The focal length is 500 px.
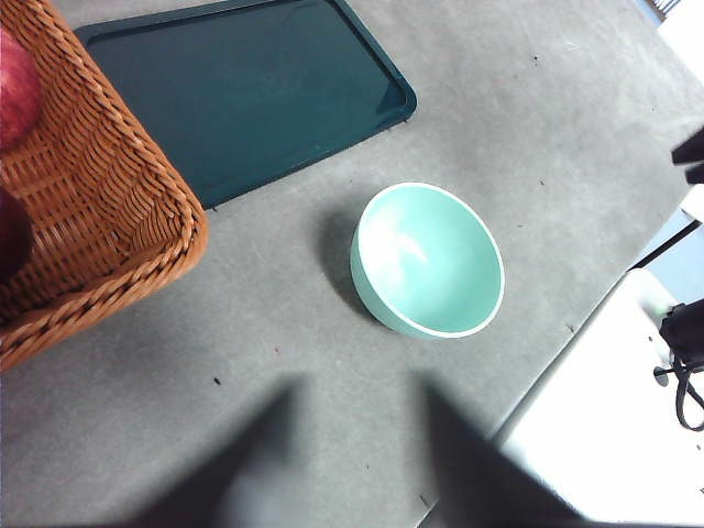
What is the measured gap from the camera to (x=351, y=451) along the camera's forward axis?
1.089 ft

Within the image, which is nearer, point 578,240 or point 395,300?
point 395,300

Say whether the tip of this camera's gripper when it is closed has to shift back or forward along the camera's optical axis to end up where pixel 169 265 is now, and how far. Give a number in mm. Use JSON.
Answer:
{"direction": "forward", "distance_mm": 144}

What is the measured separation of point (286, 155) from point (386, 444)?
23.2 centimetres

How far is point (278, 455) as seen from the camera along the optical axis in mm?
84

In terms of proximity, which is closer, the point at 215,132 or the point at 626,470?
the point at 215,132

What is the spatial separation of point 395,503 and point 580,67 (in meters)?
0.601

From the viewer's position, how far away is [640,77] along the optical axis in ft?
2.398

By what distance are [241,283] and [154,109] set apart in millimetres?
145

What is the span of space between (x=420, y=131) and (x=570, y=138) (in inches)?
8.50

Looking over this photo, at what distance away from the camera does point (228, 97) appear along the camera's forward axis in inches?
15.74

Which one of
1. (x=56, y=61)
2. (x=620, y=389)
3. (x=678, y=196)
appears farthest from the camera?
(x=678, y=196)

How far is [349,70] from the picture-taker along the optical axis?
1.547ft

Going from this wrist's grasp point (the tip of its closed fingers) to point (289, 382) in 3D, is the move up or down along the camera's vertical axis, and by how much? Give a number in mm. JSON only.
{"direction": "down", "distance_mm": 49}

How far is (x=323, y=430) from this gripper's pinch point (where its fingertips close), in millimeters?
222

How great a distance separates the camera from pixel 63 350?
0.285 metres

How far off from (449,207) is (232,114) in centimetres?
18.6

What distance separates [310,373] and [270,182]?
151mm

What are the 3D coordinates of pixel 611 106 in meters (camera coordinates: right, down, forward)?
(0.330, -0.209, 0.661)

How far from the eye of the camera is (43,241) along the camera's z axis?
0.968 feet

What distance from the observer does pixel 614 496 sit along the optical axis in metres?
0.406

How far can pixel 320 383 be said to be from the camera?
1.121 feet

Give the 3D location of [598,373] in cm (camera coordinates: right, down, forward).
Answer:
(21.5, 9.8, 45.4)

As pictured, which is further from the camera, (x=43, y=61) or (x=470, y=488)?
(x=43, y=61)

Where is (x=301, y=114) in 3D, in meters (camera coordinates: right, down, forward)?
(-0.049, -0.127, 0.425)

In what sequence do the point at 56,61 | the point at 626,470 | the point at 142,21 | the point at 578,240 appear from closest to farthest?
the point at 56,61, the point at 142,21, the point at 626,470, the point at 578,240

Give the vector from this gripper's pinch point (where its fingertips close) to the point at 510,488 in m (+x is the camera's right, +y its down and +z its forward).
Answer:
(0.021, 0.003, -0.050)
